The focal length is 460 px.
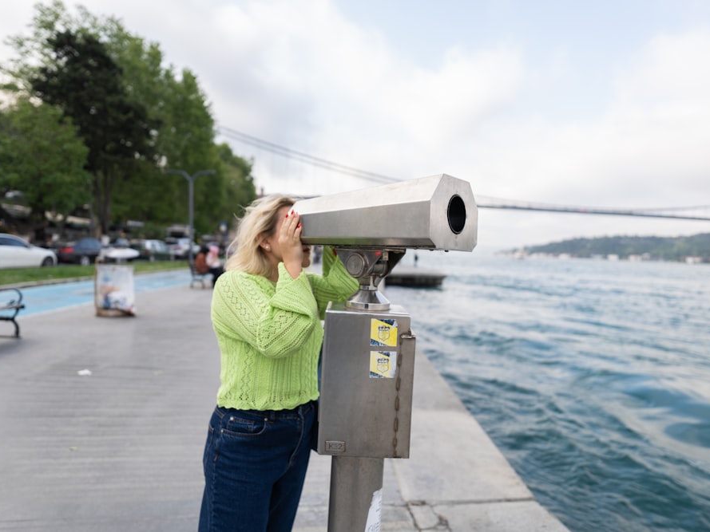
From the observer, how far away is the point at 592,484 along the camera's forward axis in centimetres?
413

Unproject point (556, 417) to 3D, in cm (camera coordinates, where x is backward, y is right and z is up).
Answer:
(-596, 258, -195)

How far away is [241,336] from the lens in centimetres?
142

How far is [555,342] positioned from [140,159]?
25289 millimetres

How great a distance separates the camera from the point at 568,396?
7.04 meters

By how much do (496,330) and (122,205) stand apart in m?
28.6

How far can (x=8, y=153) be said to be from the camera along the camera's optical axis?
69.7 ft

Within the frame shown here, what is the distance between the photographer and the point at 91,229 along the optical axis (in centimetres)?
2774

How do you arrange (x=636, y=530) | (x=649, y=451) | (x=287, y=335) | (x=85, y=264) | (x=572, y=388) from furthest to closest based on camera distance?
(x=85, y=264) > (x=572, y=388) > (x=649, y=451) > (x=636, y=530) > (x=287, y=335)

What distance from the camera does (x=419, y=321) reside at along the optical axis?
1459 centimetres

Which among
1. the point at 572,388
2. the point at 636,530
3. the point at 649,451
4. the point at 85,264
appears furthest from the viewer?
the point at 85,264

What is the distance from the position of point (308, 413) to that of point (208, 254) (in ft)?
45.2

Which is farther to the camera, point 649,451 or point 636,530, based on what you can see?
point 649,451

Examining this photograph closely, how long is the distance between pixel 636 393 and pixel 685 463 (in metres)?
2.88

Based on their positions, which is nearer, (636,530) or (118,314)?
(636,530)

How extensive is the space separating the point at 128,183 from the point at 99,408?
30461mm

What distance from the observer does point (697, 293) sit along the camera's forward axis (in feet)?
127

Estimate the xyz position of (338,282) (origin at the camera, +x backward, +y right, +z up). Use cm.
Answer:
(-168, -6, -6)

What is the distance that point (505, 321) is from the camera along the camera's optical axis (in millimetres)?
16069

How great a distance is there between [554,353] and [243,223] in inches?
414

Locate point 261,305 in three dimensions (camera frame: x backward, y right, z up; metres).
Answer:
(-1.37, -0.28, -0.12)

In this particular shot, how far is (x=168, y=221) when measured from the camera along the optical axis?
33880 millimetres
